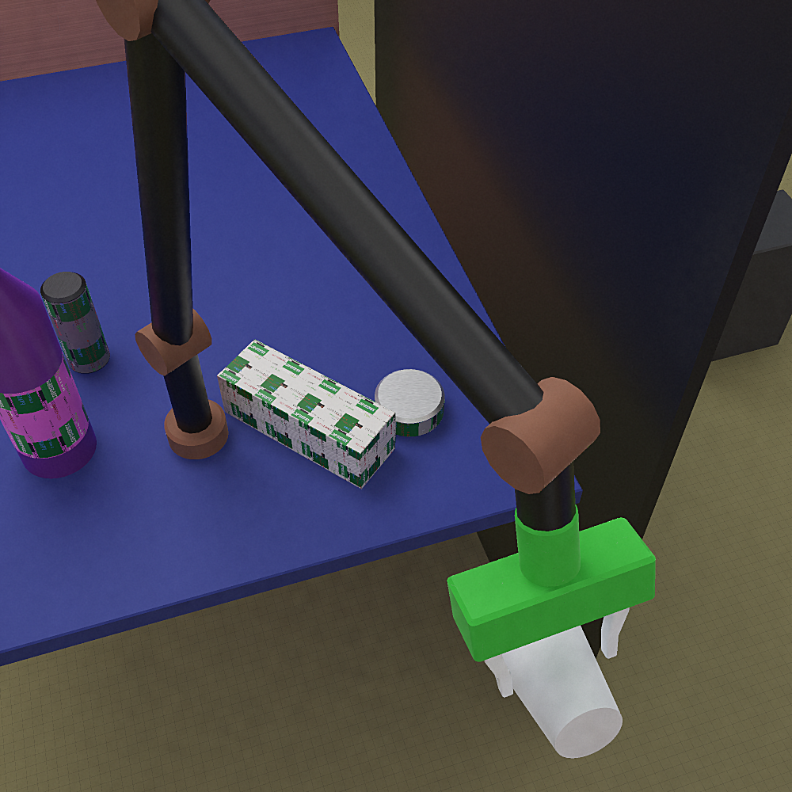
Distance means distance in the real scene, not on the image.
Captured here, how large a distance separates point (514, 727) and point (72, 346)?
3.441ft

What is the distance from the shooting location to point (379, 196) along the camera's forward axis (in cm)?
144.7

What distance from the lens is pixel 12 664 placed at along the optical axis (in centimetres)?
179.0

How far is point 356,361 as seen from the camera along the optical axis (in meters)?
1.233

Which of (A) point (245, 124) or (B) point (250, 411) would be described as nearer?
(A) point (245, 124)

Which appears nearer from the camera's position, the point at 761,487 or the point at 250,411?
the point at 250,411

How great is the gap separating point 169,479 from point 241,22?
3.143 feet

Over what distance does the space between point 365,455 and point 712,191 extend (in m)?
0.457

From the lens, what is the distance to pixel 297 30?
174.2cm

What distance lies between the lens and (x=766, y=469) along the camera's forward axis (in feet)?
6.829

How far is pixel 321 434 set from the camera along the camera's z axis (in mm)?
1073

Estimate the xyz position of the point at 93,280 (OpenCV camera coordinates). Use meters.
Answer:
(-0.421, -0.160, 1.327)

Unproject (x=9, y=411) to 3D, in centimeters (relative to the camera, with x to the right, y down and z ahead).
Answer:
(-41.3, 1.6, 102.0)

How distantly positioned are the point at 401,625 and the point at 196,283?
2.765 feet

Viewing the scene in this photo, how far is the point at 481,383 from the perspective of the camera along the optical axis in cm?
62.4

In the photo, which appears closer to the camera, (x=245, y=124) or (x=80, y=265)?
(x=245, y=124)

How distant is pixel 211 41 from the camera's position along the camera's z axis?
62.7 centimetres
